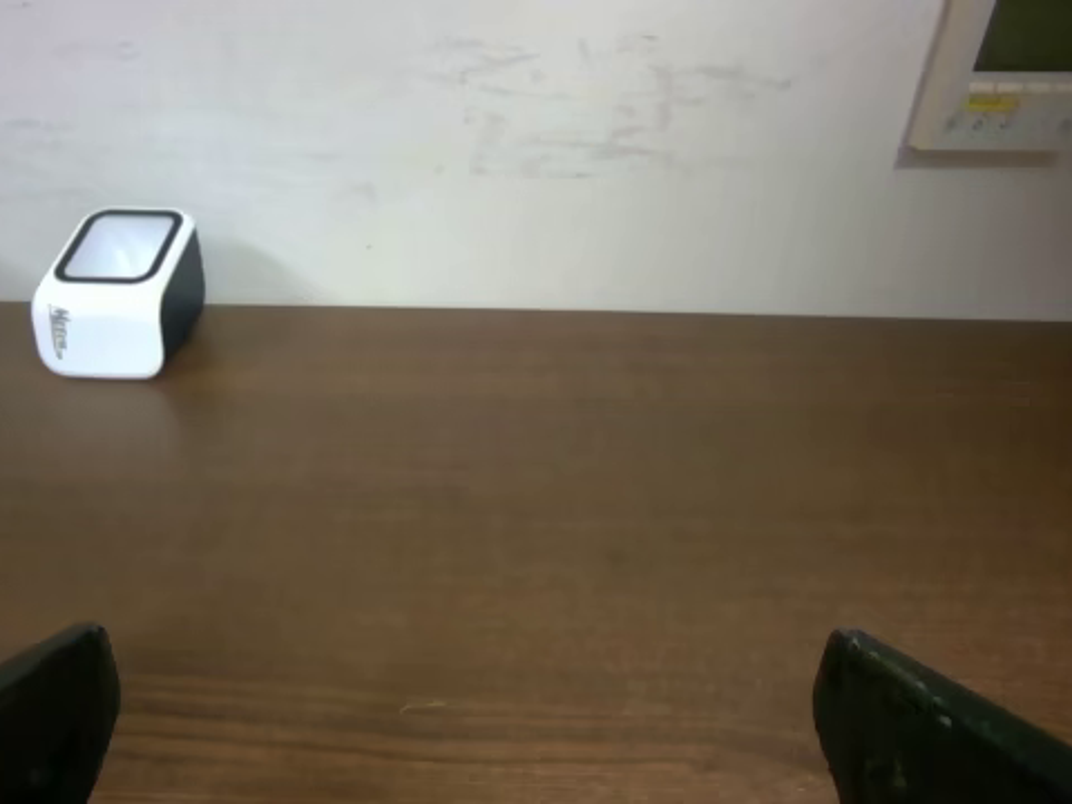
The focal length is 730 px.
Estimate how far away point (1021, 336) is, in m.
0.60
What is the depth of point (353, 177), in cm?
58.0
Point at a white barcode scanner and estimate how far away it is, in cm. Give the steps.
Position in the image: (119, 300)
Edge pixels: (36, 293), (204, 293)
Apparent span = 204 - 36 = 168 px
True span ≈ 11.9 cm
Distance from the camera = focal length * true span / apparent span = 730 * 11.9 / 168 = 51.7 cm
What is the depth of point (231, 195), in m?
0.59
